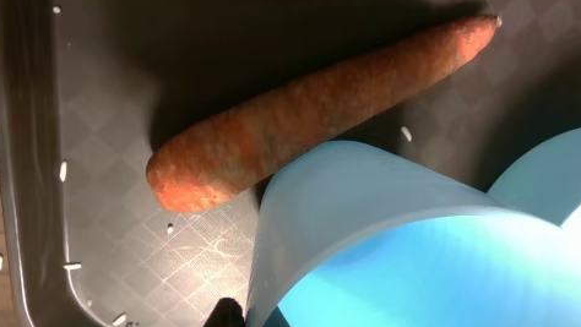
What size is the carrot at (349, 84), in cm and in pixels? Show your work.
Actual size ≈ 12.0 cm
Edges: (154, 194), (473, 16)
Size in the image = √((473 − 154)² + (194 − 16)²) = 365 px
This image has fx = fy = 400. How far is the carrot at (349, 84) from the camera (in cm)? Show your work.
Depth = focal length × actual size ÷ size in the image = 400 × 12.0 ÷ 365 = 13.2 cm
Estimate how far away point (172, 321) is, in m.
0.171
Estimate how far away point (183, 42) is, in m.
0.133
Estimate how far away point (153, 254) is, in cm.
15.9
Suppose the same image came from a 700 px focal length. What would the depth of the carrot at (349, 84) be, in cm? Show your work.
Depth = focal length × actual size ÷ size in the image = 700 × 12.0 ÷ 365 = 23.0 cm
